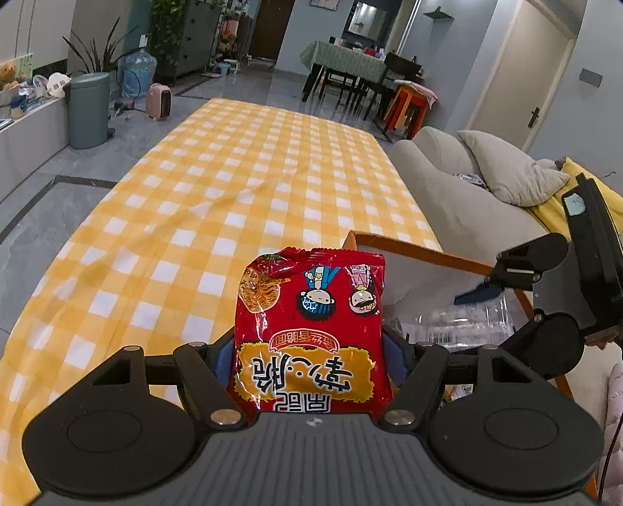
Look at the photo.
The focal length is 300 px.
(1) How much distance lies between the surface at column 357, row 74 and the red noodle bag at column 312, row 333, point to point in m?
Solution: 3.347
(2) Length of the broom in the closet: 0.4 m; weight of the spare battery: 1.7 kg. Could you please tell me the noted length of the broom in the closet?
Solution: 0.4 m
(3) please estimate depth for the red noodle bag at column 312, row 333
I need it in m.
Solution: 0.124
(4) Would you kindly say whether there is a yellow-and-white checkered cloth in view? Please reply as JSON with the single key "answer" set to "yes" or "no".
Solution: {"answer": "yes"}
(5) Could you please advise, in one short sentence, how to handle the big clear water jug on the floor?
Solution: Keep it upright and lift it with a firm grip, as it may be heavy.
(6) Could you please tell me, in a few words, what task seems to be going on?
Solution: Gripping a red snack bag
